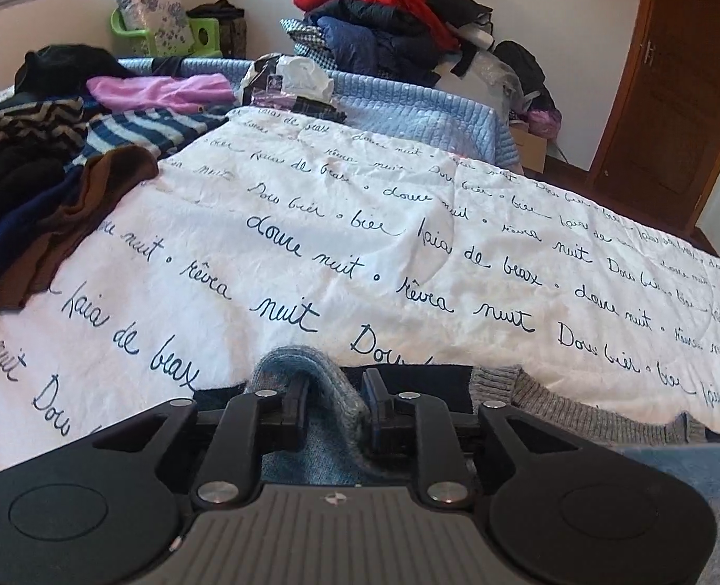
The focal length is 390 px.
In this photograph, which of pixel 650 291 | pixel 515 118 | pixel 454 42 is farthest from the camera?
pixel 515 118

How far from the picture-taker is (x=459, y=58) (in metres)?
1.481

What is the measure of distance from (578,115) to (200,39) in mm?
2165

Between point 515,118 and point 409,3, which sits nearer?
point 409,3

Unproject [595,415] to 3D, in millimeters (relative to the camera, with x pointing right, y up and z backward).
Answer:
(151, -78, -207)

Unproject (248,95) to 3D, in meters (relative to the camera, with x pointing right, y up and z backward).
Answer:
(-0.210, 0.378, -0.662)

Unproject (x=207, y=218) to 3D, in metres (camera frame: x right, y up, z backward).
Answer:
(-0.119, 0.058, -0.286)

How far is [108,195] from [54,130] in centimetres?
10.5

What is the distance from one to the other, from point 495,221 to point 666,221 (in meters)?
2.480

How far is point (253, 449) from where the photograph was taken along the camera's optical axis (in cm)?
7.5

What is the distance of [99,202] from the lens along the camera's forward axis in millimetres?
276

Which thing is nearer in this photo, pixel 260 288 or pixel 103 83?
pixel 260 288

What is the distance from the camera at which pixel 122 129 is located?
452 mm

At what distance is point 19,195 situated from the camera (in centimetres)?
22.4

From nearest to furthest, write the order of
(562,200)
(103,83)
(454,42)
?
(562,200), (103,83), (454,42)

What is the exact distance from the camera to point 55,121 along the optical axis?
272 mm

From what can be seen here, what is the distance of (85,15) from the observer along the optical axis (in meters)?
1.187

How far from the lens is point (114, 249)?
24.8 cm

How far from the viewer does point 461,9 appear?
133.6cm

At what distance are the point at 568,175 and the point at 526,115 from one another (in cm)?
57.5

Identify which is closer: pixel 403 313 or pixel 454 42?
pixel 403 313

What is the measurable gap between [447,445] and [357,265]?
0.213m

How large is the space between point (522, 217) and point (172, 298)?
1.113ft
